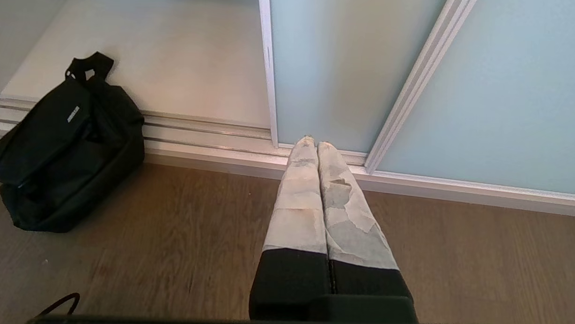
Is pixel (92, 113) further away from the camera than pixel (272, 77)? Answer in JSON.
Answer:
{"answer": true}
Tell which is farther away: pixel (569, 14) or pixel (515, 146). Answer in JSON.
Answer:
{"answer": "pixel (515, 146)"}
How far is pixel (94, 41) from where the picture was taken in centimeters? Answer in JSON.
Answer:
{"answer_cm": 86.1}
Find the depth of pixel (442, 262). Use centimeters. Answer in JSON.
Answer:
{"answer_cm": 69.5}
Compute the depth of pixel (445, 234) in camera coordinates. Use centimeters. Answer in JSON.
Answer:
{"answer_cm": 72.4}
